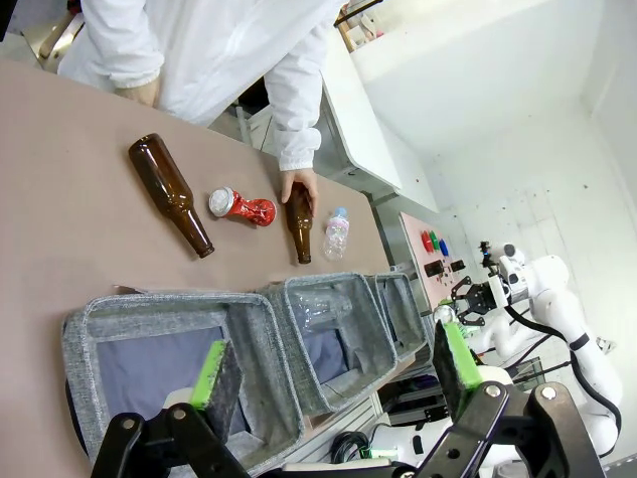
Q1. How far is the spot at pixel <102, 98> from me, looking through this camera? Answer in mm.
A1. 459 mm, roughly.

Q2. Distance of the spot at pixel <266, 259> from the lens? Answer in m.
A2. Around 0.677 m.

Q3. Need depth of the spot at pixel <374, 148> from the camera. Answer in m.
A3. The camera is 1.646 m from the spot at pixel <374, 148>.

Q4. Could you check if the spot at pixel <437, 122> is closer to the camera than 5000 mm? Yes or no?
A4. Yes.

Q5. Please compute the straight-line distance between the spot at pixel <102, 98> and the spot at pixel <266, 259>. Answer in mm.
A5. approx 406 mm

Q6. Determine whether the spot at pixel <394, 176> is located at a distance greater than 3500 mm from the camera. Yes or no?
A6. No.

